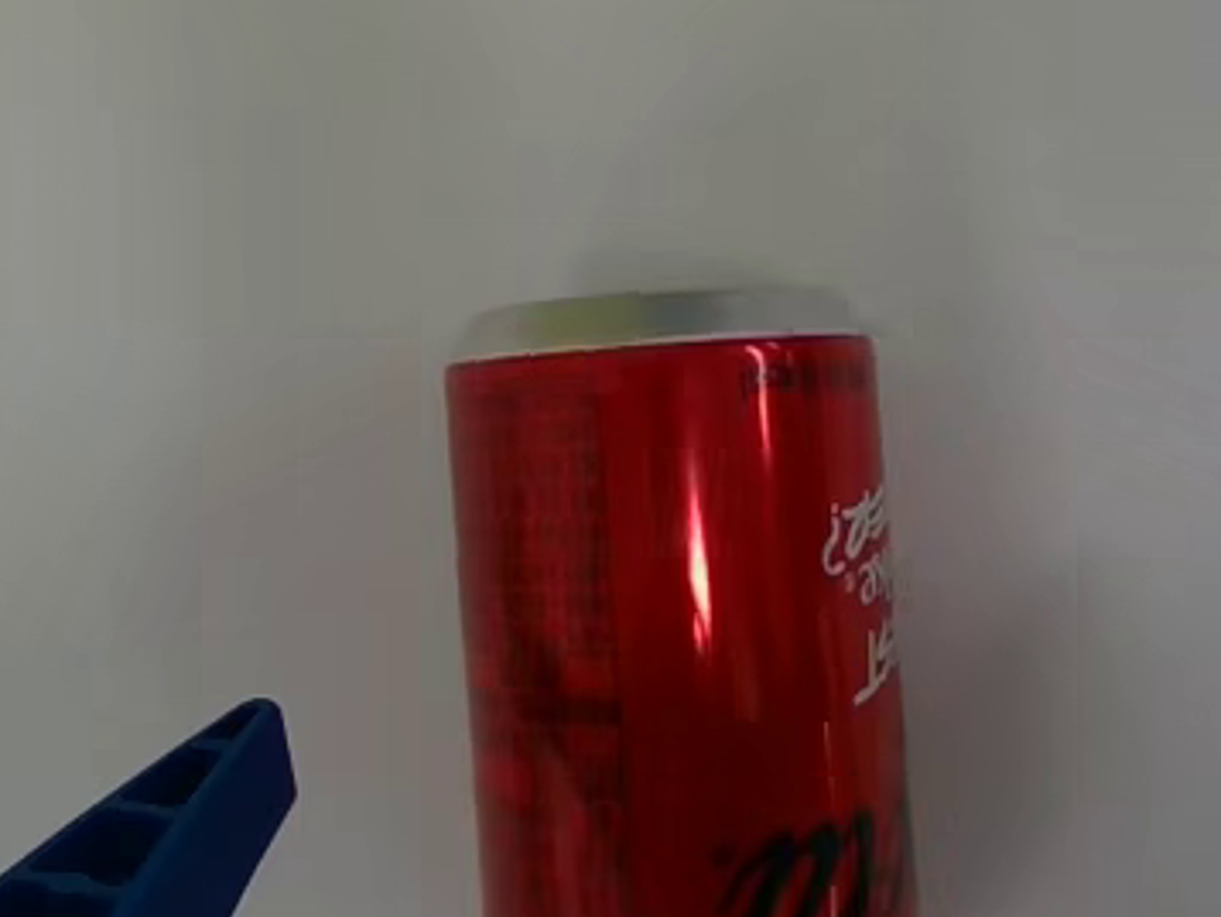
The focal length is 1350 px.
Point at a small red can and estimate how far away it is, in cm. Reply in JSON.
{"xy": [682, 781], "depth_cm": 14.2}
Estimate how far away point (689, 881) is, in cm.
14.2
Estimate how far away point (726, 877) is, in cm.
14.2
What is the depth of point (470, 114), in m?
0.193
